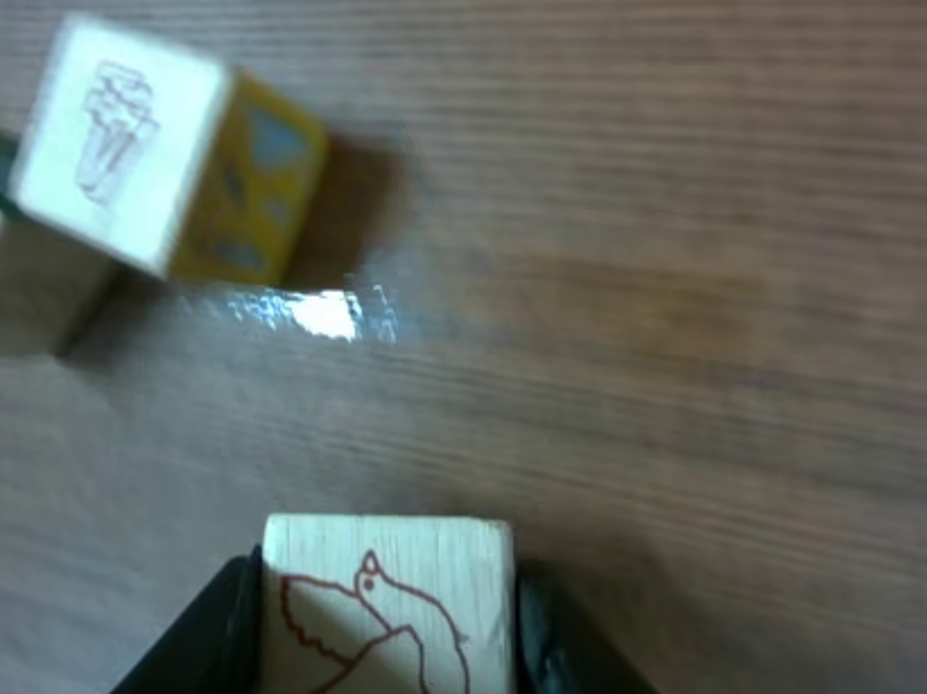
What's the overall length of the cat cube @ (168,166)?
=> 0.043 m
What's the grasp width for the cat cube @ (168,166)?
=> 0.030 m
